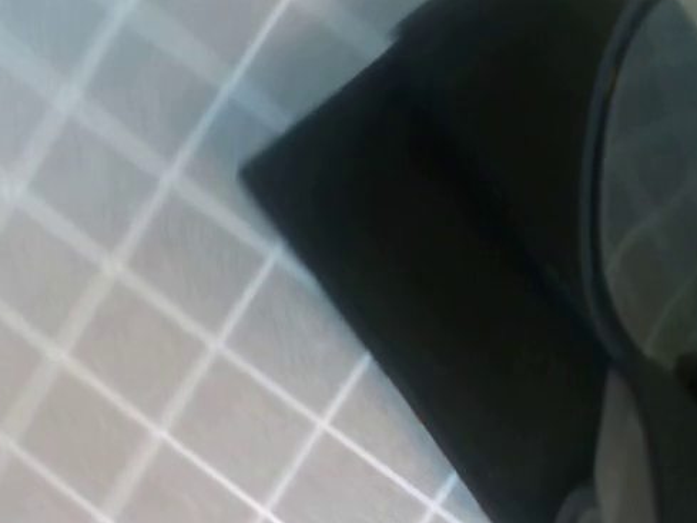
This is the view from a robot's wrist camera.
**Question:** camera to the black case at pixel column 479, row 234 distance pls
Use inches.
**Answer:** 10.5 in

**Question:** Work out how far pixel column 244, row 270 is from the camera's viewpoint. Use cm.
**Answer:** 32.4 cm

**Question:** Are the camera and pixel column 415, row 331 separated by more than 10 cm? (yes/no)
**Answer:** Yes

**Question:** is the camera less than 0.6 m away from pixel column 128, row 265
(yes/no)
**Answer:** Yes

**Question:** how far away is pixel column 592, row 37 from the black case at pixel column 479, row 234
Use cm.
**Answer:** 6.6 cm

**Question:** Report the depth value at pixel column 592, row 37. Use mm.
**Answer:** 251 mm

